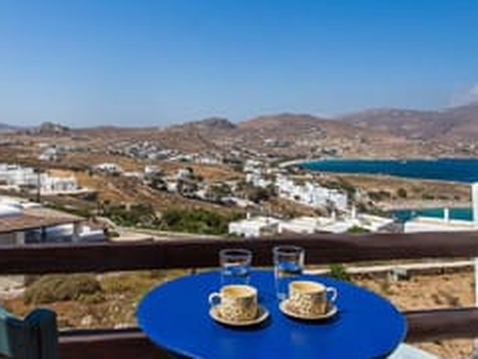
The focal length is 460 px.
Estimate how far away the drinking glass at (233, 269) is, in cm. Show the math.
Endpoints: (235, 249), (235, 284)
True size ≈ 11.3 cm
Apparent size = 284 - 249 = 35 px
Distance from the camera = focal length * true size / apparent size = 460 * 11.3 / 35 = 148.5 cm
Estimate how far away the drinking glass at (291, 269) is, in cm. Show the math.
Endpoints: (283, 245), (283, 299)
True size ≈ 17.1 cm
Apparent size = 299 - 245 = 54 px
Distance from the camera = focal length * true size / apparent size = 460 * 17.1 / 54 = 145.7 cm
